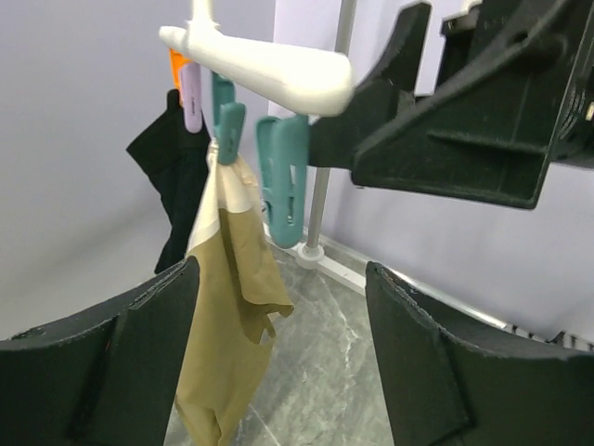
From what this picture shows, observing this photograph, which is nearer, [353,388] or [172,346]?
[172,346]

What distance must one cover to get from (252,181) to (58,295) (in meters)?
0.440

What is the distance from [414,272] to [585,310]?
0.308 meters

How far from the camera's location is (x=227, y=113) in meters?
0.222

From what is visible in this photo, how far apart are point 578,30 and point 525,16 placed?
19mm

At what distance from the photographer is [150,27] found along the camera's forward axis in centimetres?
50.2

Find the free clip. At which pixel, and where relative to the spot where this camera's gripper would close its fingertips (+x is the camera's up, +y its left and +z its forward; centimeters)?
(283, 176), offset (3.9, -0.1, 0.7)

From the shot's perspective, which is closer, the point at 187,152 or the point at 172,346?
the point at 172,346

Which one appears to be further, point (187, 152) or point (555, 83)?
point (187, 152)

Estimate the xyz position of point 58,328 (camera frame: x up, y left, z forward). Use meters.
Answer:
(-0.023, 0.052, 0.080)

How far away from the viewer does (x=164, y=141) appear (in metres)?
0.373

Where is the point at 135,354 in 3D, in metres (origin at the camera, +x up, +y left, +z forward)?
(-0.033, 0.041, 0.092)

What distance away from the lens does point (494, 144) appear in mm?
148

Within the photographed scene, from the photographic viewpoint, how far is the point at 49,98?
1.396 ft

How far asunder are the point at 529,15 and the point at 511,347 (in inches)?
5.39

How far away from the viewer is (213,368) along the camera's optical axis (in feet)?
1.073

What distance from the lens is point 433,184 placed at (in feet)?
0.488

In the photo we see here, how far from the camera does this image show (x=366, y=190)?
775mm

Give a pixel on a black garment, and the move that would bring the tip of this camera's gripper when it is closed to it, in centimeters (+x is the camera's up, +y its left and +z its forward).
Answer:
(173, 167), offset (7.8, 12.3, 23.1)
